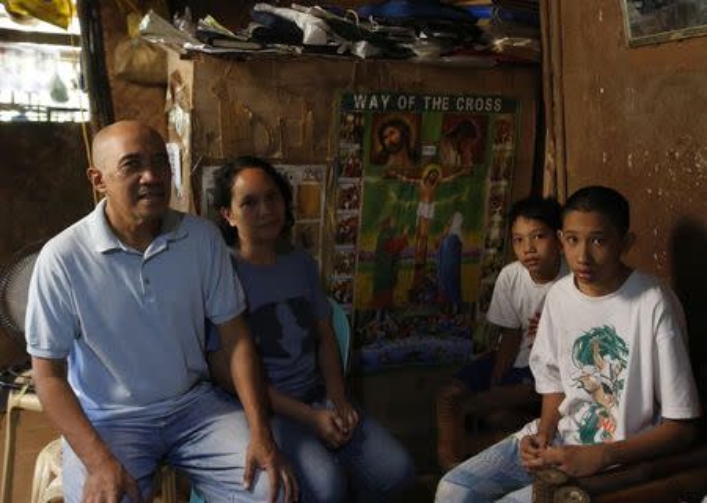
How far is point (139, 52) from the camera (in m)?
3.697
